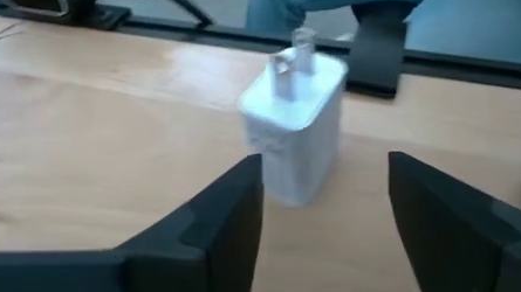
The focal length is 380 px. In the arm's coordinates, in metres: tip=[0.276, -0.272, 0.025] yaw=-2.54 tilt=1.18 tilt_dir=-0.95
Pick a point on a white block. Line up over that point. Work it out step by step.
White block: at (293, 132)
Spot straight below the gripper: (321, 221)
Offset right in the picture ≈ -0.009 m
Offset up in the picture ≈ 0.005 m
Picture right, in the arm's axes = (cos(yaw), sin(yaw)) = (cos(-2.54), sin(-2.54)) = (-0.824, -0.566)
Picture up, in the arm's axes = (-sin(yaw), cos(yaw)) = (0.566, -0.824)
Move = offset right × picture right + offset up × picture up = -0.009 × (-0.824, -0.566) + 0.005 × (0.566, -0.824) = (0.010, 0.001) m
Goal = tip + move = (0.276, -0.272) + (0.010, 0.001) = (0.286, -0.271) m
Distance to move = √(0.010² + 0.001²) = 0.010 m
Already lined up (within 0.02 m)? 0.010 < 0.02, so yes
